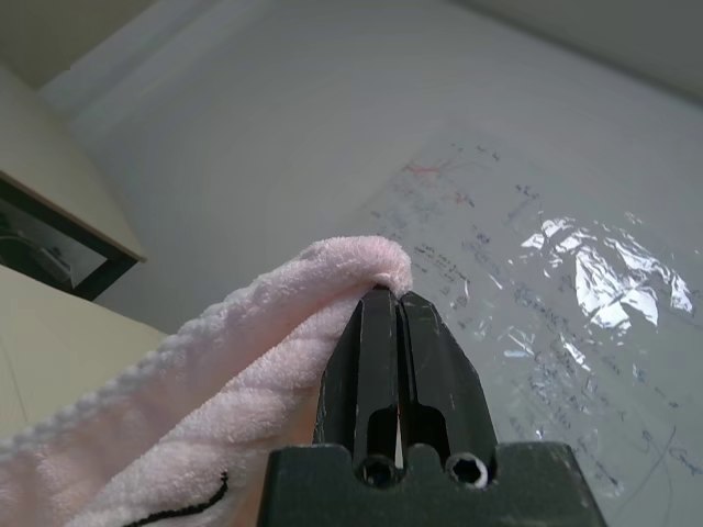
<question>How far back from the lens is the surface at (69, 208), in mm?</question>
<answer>That's 1175 mm.</answer>
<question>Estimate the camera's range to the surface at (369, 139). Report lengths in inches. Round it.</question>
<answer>Close to 60 in.</answer>
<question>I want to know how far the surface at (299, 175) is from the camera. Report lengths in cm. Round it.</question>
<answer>It's about 155 cm away.</answer>
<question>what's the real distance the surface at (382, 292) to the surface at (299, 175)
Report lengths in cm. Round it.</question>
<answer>~148 cm</answer>
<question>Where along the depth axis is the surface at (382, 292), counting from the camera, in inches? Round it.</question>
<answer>I'd estimate 5 in.</answer>
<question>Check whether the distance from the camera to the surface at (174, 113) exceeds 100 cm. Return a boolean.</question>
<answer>true</answer>
